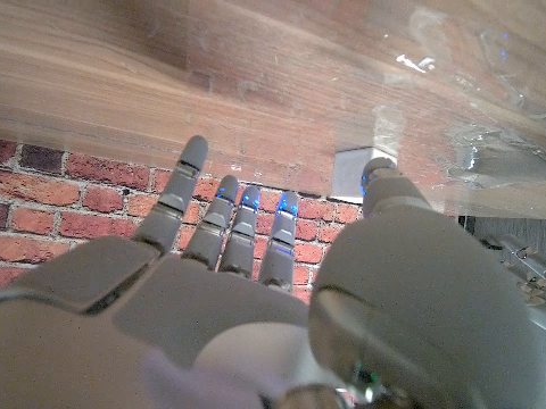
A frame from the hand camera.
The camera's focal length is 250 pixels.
- What's the camera depth reading for the point at (159, 184)?
A. 0.45 m
B. 1.01 m
C. 0.68 m
- C
- How far from the camera would you say the point at (24, 19) is?
A. 0.14 m
B. 0.04 m
C. 0.08 m
D. 0.25 m
- A
- is the point at (295, 292) nearer to camera compared to the point at (113, 188)
A. No
B. Yes
- A
- Give me the difference in range between the point at (89, 120) and the point at (160, 91), the first being farther.
A. 0.11 m
B. 0.43 m
C. 0.85 m
D. 0.22 m
- A
- Range to the point at (183, 136)?
A. 0.17 m
B. 0.04 m
C. 0.35 m
D. 0.09 m
- C
